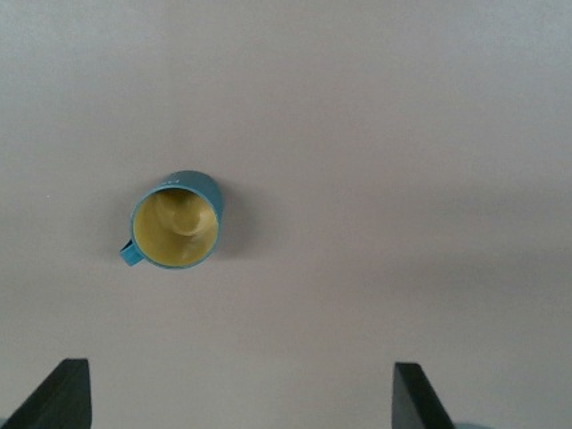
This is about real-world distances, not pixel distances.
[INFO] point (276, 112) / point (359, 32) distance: 11.9 cm
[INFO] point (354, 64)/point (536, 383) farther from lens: point (536, 383)
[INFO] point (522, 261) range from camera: 59.3 cm
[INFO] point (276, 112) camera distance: 54.4 cm
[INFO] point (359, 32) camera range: 52.5 cm
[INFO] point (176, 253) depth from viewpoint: 51.9 cm
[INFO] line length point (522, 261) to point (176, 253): 38.6 cm
